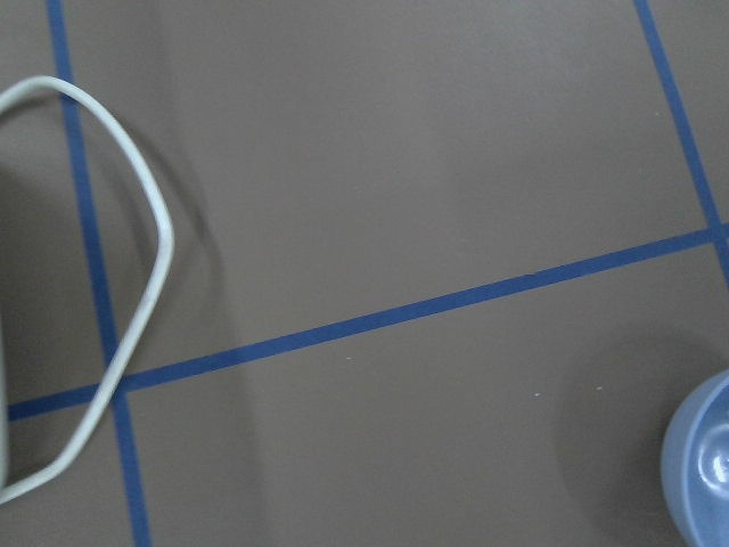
Question: Find the distance between point [388, 394] and the camera.
Answer: About 32.5 cm

Question: what depth is point [612, 73] at
Answer: About 36.3 cm

Question: How far does point [624, 176] lie from the point of view of this shot?
Answer: About 35.4 cm

Question: How far does the camera sit from point [698, 111]?
Answer: About 36.3 cm

Question: If I drew a straight line from point [624, 176] to point [164, 60], how long would it be?
Answer: About 31.3 cm

